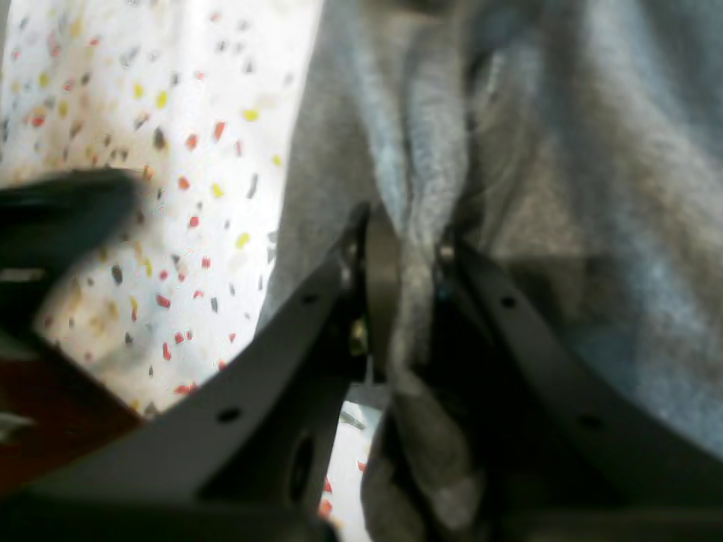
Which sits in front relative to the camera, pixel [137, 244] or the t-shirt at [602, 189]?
The t-shirt at [602, 189]
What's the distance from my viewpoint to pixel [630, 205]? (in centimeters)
12 cm
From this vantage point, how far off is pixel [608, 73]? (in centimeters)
12 cm
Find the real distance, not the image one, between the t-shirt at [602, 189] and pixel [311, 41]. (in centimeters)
15 cm
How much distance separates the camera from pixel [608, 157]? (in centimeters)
12 cm
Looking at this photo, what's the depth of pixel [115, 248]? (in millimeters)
325 mm
